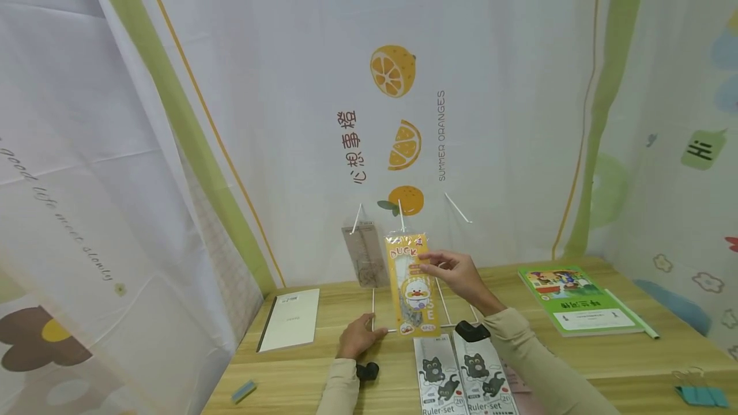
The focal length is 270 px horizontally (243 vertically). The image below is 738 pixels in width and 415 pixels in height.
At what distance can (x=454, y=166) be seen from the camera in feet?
2.228

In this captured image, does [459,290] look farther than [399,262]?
No

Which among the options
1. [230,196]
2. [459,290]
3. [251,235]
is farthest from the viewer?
[251,235]

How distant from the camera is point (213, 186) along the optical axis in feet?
1.977

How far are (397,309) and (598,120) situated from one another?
25.00 inches

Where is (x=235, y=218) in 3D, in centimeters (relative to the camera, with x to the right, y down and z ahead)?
(-33.1, 2.8, 66.4)

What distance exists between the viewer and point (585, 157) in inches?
24.57

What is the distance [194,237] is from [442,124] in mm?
622

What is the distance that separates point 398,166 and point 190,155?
459 millimetres

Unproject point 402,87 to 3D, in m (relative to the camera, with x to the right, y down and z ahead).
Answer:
(0.068, -0.287, 0.575)

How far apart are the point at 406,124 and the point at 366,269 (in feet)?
1.347

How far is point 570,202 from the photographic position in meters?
0.680

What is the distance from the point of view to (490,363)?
53.0cm

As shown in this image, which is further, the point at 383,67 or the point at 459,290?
the point at 383,67

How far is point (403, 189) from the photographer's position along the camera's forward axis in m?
0.716

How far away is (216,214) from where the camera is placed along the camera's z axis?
0.645m

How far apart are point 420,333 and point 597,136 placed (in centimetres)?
62.5

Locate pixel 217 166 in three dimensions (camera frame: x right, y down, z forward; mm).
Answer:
(-333, -101, 587)

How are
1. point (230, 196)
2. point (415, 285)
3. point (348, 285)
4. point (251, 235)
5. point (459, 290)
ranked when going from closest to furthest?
point (459, 290), point (415, 285), point (230, 196), point (251, 235), point (348, 285)

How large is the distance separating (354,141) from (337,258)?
418mm

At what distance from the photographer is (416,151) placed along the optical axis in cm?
65.3

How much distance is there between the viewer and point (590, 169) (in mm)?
649
